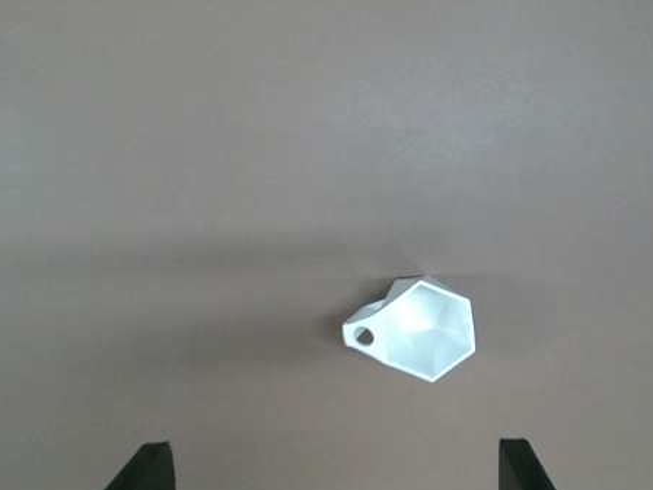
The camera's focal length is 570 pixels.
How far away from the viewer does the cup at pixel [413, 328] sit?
52.1 cm
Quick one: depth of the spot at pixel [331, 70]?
53.0 cm
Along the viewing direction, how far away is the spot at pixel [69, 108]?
55.3 cm
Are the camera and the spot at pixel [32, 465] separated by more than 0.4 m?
yes
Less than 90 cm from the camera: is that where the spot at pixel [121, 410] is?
yes
